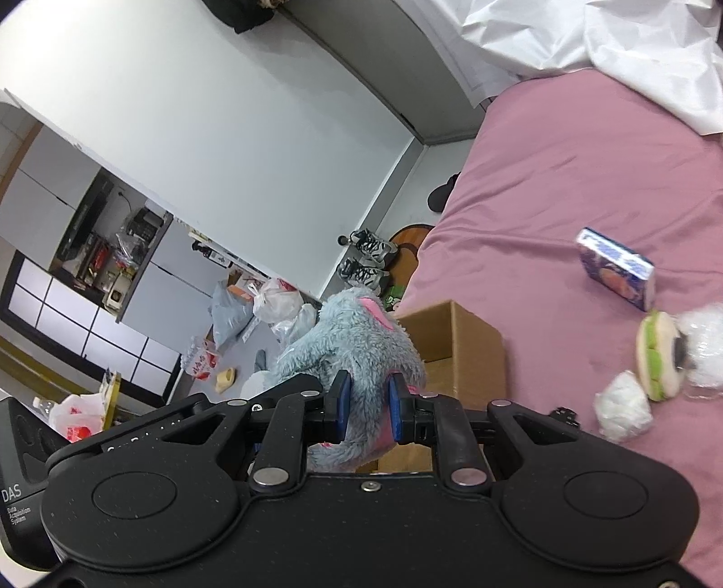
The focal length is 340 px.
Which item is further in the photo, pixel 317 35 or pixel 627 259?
pixel 317 35

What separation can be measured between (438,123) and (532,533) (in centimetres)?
154.1

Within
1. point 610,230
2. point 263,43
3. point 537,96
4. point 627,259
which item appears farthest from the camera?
point 263,43

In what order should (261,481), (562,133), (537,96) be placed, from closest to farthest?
(261,481)
(562,133)
(537,96)

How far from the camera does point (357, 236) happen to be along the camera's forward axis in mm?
1266

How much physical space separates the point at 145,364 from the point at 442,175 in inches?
103.89

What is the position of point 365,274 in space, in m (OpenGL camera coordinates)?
(-0.018, 0.086, -1.182)

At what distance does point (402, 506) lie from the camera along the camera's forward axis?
5.0cm

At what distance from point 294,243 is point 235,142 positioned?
0.458m

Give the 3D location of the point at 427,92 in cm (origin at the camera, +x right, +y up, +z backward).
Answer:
(23.1, 83.5, -117.4)

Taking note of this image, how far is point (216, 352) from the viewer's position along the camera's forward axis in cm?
200.3

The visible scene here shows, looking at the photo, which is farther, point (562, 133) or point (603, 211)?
point (562, 133)

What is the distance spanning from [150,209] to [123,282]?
57.3cm

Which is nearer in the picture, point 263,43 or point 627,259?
point 627,259

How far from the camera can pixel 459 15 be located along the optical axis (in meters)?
0.402

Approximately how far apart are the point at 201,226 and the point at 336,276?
0.573 metres

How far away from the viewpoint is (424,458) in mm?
293

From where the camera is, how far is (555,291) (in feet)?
0.904

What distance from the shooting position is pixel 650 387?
0.155m

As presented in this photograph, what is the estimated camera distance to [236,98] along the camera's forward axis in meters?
1.023

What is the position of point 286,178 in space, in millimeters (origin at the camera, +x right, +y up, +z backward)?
(-322, 460, -1208)

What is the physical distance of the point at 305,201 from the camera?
50.00 inches

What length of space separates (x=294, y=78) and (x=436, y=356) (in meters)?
1.279
